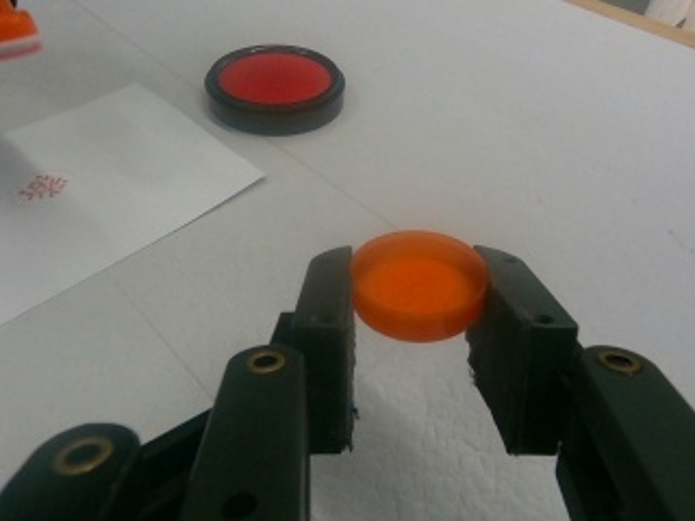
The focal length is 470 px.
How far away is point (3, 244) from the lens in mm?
173

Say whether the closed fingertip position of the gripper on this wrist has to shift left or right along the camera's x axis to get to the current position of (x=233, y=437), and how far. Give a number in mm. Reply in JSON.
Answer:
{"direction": "left", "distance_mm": 27}

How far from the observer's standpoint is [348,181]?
0.205 metres

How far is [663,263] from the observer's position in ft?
0.589

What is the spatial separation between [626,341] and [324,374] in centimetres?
13.0

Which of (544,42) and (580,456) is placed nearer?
(580,456)

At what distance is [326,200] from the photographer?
7.71 inches

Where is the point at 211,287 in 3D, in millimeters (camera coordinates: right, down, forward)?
(-46, 9, 164)

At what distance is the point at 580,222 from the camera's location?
7.62 inches

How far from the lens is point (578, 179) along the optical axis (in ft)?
0.701

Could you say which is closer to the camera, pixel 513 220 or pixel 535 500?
pixel 535 500

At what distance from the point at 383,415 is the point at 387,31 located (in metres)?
0.263

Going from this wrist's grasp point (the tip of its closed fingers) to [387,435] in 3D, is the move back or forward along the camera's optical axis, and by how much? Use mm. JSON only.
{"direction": "forward", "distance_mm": 20}

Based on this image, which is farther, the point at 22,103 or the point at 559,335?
the point at 22,103

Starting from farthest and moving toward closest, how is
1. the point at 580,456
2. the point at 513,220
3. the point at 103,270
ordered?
the point at 513,220 > the point at 103,270 > the point at 580,456

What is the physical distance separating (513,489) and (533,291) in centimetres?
7.3

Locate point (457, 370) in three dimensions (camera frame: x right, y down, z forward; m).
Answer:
(0.034, 0.034, 0.146)

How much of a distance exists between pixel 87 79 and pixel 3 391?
0.178 m

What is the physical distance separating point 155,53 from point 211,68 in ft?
0.183

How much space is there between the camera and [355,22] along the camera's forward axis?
318 mm

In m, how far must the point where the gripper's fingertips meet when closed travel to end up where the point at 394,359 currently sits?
0.043

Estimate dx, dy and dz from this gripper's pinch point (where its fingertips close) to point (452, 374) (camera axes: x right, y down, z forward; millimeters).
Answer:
(18, 29, 33)

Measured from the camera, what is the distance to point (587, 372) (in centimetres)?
6.3

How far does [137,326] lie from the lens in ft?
0.501

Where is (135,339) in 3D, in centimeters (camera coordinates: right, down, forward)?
(-6.5, 2.5, 14.9)

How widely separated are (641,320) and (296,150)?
0.513ft

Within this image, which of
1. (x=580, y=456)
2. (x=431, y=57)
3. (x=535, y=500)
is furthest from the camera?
(x=431, y=57)
